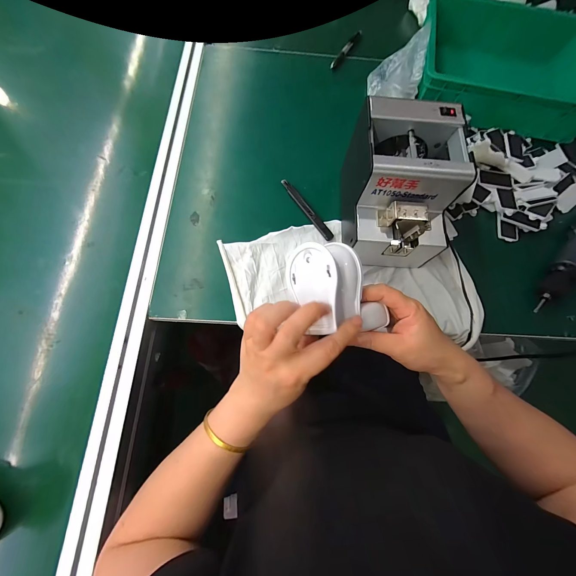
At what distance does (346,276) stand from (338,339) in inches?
2.56

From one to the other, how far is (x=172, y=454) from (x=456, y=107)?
1.797 feet

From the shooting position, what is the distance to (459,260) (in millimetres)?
408

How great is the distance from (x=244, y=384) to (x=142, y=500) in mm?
164

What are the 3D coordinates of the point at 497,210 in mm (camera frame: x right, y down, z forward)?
(363, -134, 441)

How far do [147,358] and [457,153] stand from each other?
1.681ft

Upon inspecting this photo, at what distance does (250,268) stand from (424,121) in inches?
12.14

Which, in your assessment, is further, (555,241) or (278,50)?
(278,50)

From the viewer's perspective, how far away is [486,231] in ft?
1.468

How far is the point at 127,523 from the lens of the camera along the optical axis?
25.6 centimetres

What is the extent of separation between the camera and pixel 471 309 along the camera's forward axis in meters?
0.386

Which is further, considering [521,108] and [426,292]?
[521,108]

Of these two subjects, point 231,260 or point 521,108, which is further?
point 521,108

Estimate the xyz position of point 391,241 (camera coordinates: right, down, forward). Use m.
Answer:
(0.140, -0.063, 0.344)

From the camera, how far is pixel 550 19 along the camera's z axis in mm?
486

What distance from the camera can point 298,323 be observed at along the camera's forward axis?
205 millimetres

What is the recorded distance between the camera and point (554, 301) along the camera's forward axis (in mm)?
386

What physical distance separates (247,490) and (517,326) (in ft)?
1.624

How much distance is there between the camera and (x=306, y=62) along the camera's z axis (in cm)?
55.5

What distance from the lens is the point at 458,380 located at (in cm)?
27.9

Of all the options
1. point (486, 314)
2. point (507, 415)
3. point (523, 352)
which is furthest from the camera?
point (523, 352)

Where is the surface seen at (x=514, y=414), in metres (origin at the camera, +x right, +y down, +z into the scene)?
(0.242, 0.135, 0.271)

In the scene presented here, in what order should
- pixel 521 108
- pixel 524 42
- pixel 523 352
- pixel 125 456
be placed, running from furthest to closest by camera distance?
pixel 523 352 > pixel 524 42 > pixel 521 108 > pixel 125 456
